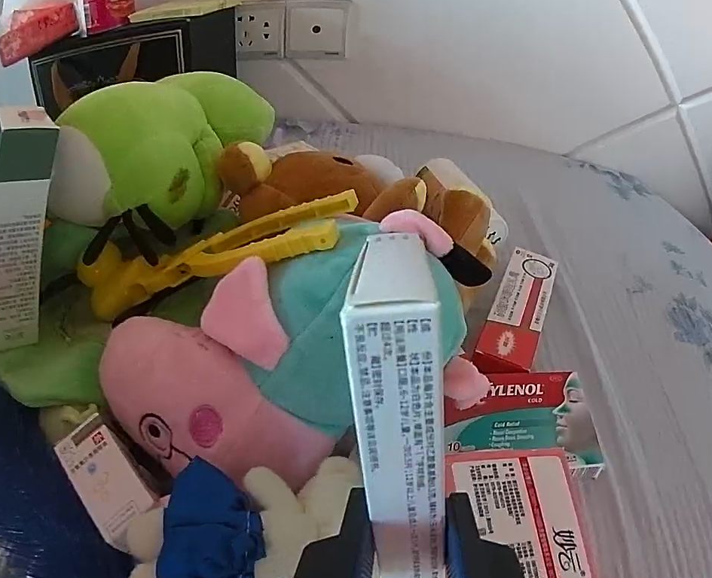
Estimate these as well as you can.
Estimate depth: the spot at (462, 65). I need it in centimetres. 56.4 cm
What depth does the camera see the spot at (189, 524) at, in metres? 0.148 m
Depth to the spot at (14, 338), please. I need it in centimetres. 23.7 cm
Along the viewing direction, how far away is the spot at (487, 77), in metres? 0.569 m
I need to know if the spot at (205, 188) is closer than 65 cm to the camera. Yes
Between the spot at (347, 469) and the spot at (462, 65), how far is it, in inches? 21.8 in
